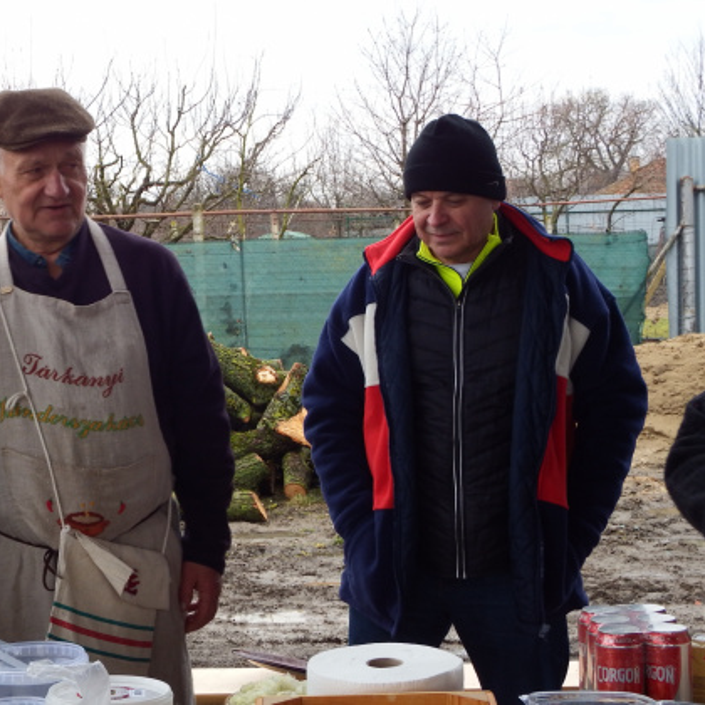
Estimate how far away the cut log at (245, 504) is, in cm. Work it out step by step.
Edges: (227, 513), (267, 513)
Physical size ≈ 29.3 cm
Size in the image = 267 − 227 = 40 px
Focal length ≈ 1100 px
Distance from the camera = focal length × physical size / size in the image = 1100 × 29.3 / 40 = 805.8 cm
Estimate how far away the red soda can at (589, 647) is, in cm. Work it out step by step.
Edges: (622, 610), (581, 687)
Physical size ≈ 14.5 cm
Size in the image = √((622 − 581)² + (687 − 610)²) = 87 px
Distance from the camera = focal length × physical size / size in the image = 1100 × 14.5 / 87 = 183.3 cm
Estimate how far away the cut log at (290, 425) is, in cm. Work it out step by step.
Edges: (302, 407), (302, 446)
Physical size ≈ 30.3 cm
Size in the image = 446 − 407 = 39 px
Distance from the camera = focal length × physical size / size in the image = 1100 × 30.3 / 39 = 854.6 cm
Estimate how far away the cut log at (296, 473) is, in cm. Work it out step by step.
Edges: (296, 450), (299, 498)
Physical size ≈ 37.7 cm
Size in the image = √((299 − 296)² + (498 − 450)²) = 48 px
Distance from the camera = focal length × physical size / size in the image = 1100 × 37.7 / 48 = 864.0 cm
